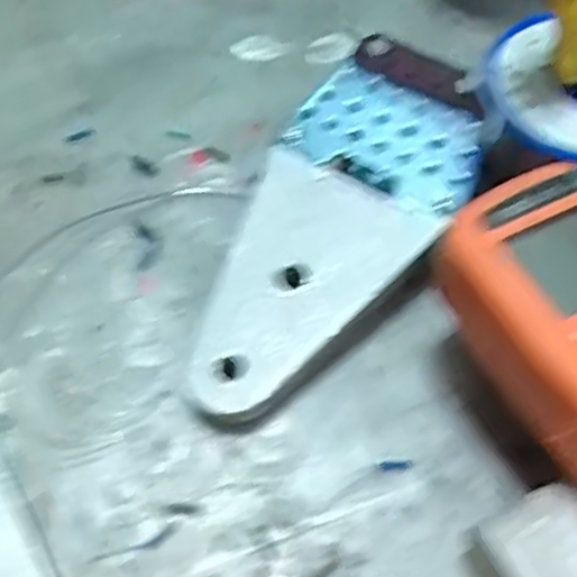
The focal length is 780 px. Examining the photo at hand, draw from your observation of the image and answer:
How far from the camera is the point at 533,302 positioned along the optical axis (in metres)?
0.199

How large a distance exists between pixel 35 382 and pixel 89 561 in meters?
0.062

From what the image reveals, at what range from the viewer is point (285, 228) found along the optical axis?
0.860 feet

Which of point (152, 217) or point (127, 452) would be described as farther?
point (152, 217)

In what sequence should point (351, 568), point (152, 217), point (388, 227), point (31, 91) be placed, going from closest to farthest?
point (351, 568) → point (388, 227) → point (152, 217) → point (31, 91)

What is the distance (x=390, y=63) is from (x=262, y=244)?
9.1 cm

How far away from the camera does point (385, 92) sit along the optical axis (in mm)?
280

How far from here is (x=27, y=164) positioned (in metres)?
0.303

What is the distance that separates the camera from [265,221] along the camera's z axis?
0.869ft

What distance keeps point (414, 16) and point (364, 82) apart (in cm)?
9.1

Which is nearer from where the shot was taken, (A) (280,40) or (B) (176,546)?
(B) (176,546)

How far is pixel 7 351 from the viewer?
26.0cm

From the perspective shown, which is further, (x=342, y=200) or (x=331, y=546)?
(x=342, y=200)

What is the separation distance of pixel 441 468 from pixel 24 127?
0.206 metres

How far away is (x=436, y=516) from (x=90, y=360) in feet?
0.396

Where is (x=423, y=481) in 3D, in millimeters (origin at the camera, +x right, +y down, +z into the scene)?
(41, 59, 235)

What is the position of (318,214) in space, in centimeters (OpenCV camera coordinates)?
(1.0, -2.5, 26.4)

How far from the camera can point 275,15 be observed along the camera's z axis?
0.351 m

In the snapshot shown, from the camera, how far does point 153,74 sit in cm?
32.5

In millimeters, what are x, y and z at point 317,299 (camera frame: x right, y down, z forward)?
(9, 3, 252)

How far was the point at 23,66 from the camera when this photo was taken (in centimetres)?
32.7

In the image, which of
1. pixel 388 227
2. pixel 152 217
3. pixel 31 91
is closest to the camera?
pixel 388 227

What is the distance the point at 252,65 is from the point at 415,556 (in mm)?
211
